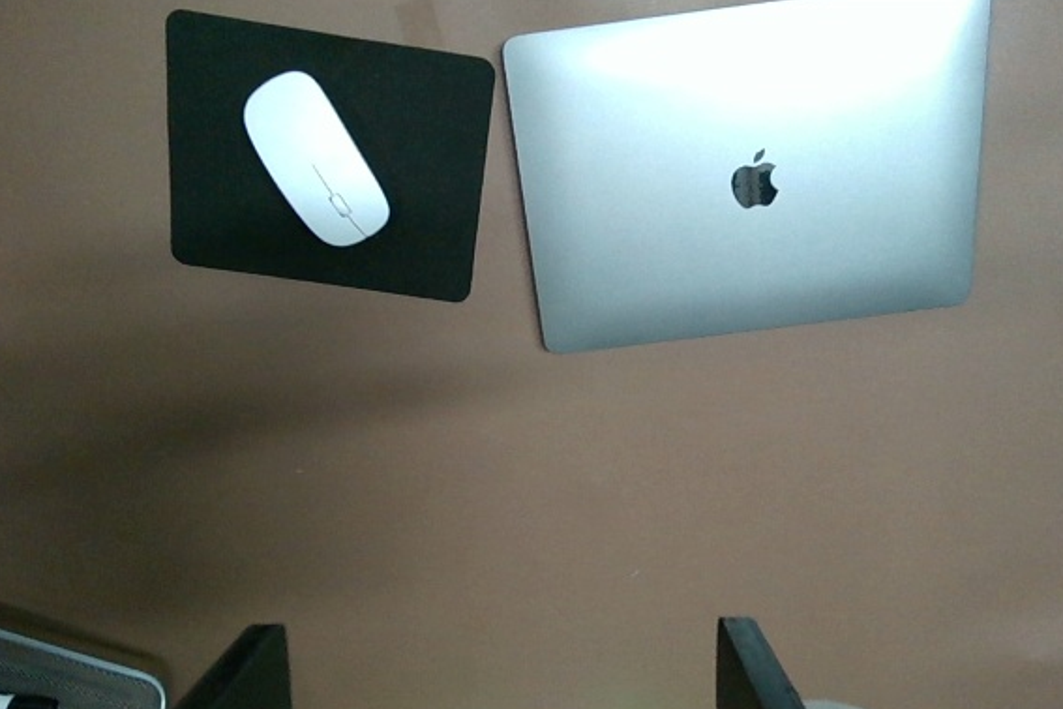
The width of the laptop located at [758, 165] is 20.9 cm.
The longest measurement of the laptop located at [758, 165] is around 30.2 cm.
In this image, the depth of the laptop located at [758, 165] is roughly 47.5 cm.
